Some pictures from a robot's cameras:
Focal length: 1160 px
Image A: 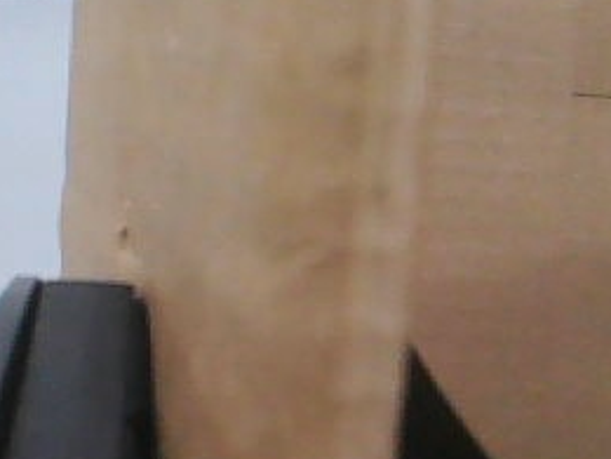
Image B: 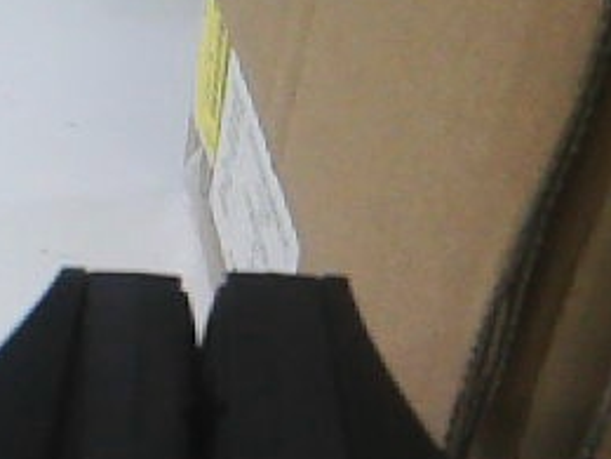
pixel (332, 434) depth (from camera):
9 cm
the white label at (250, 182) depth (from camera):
26 cm
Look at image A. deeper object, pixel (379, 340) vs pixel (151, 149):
Pixel (151, 149)
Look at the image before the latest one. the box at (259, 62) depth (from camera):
8 cm
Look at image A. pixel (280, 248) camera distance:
8 cm
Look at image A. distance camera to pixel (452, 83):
37 cm
